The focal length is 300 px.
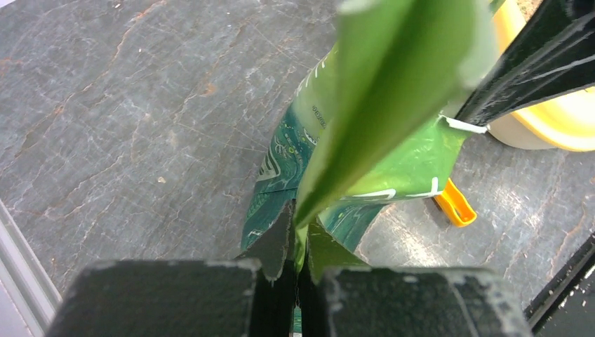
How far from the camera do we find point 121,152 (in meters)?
0.358

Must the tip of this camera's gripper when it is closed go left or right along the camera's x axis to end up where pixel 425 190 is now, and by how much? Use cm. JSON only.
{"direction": "right", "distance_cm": 6.6}

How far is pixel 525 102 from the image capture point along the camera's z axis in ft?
0.520

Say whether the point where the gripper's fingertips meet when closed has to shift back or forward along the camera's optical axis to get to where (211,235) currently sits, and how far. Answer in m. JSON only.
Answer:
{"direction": "forward", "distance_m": 0.190}

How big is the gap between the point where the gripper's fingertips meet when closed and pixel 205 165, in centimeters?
23.9

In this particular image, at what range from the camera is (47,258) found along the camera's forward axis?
0.325m

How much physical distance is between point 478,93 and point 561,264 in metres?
0.331

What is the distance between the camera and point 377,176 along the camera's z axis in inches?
6.06

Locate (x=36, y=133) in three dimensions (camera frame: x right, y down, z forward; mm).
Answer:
(-317, -42, 358)

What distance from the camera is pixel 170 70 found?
388 mm

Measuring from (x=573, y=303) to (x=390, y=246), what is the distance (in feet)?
0.706

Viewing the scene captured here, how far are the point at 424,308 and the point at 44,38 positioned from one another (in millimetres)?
532

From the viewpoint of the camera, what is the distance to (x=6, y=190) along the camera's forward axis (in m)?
0.340

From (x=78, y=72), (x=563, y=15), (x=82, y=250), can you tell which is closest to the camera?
(x=563, y=15)

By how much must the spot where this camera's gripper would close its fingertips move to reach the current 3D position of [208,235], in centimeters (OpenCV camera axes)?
(-10.3, 5.6, 19.0)

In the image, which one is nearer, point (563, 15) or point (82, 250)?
point (563, 15)

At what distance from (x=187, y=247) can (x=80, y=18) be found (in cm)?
34.1

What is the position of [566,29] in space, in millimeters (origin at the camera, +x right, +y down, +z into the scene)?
(103, -54, 117)

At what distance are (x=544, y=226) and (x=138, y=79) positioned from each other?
0.534 m

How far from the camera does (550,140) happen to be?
299 mm

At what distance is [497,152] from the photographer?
384 mm

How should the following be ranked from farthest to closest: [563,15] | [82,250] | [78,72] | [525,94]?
[78,72]
[82,250]
[525,94]
[563,15]

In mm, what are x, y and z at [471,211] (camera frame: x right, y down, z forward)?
(185, 47, 331)

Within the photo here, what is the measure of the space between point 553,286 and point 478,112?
321 mm

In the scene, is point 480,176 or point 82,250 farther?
point 480,176

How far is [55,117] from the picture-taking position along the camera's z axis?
1.195ft

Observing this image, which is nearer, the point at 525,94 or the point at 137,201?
the point at 525,94
